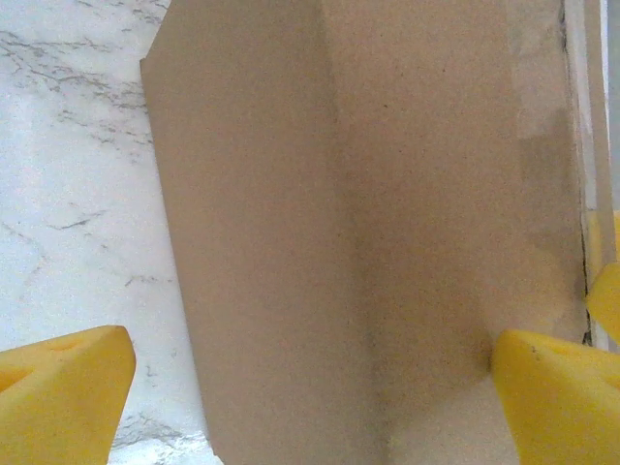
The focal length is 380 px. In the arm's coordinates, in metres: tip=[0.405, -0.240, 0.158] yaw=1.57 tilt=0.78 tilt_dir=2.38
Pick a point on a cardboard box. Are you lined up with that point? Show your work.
Cardboard box: pixel (373, 208)
Going straight down, the gripper lands at: (312, 349)
Gap right in the picture ≈ -0.001 m
Gap up in the picture ≈ 0.034 m
Picture right, in the arm's axes = (cos(yaw), sin(yaw)) = (cos(1.57), sin(1.57)) = (0.001, 1.000)
Picture up, in the arm's axes = (-sin(yaw), cos(yaw)) = (-1.000, 0.001)
Move = gap right * picture right + gap up * picture up = -0.001 * (0.001, 1.000) + 0.034 * (-1.000, 0.001) = (-0.034, -0.001) m
Target = tip + move = (0.405, -0.240) + (-0.034, -0.001) = (0.371, -0.241) m
Length of the move = sqrt((-0.034)^2 + (-0.001)^2) = 0.034 m
Lined up (within 0.02 m)? 0.034 >= 0.02, so no
